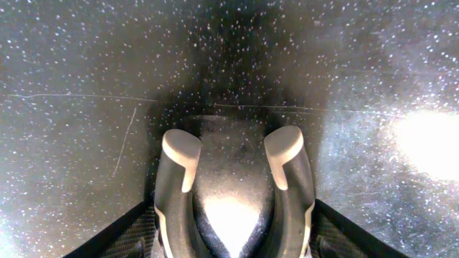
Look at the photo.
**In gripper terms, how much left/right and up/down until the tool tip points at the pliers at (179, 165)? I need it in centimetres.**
Left 1.5 centimetres, up 3.0 centimetres.

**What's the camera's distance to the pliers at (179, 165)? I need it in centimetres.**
7.7 centimetres.

